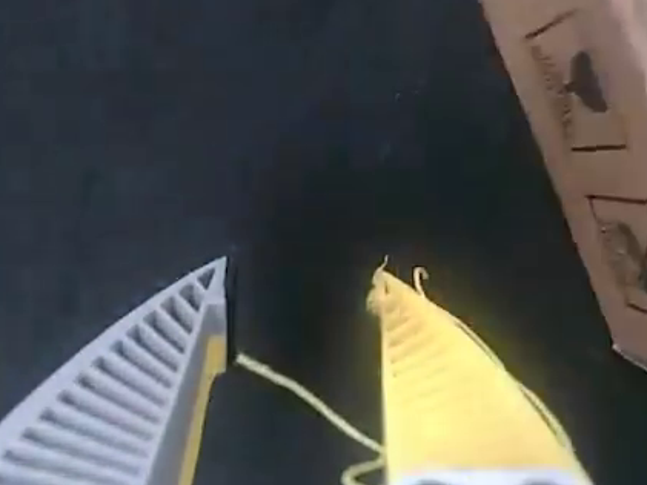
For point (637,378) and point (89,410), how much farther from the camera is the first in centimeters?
6.0
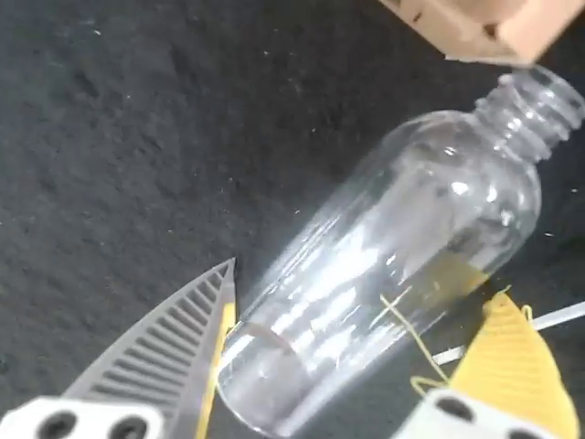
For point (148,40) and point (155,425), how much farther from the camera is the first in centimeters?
6.0
